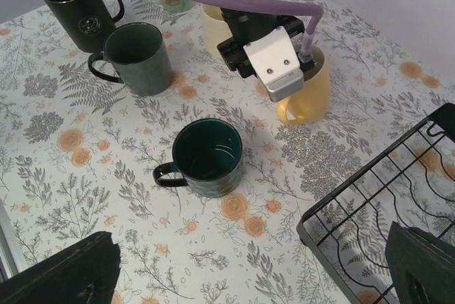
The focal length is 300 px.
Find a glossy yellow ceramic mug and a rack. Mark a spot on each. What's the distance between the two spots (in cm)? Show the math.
Glossy yellow ceramic mug: pixel (306, 103), depth ≈ 41.3 cm
Rack: pixel (448, 183), depth ≈ 43.6 cm
Offset in the image plane ≈ 24.6 cm
Depth offset = 43.6 − 41.3 = 2.3 cm
Total distance = √(offset in the image plane² + depth offset²) = √(24.6² + 2.3²) = 24.7 cm
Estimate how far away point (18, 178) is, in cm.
44.4
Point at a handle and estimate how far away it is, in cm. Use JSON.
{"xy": [165, 168], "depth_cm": 37.0}
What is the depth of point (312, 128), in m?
0.482
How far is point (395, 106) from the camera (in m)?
0.502
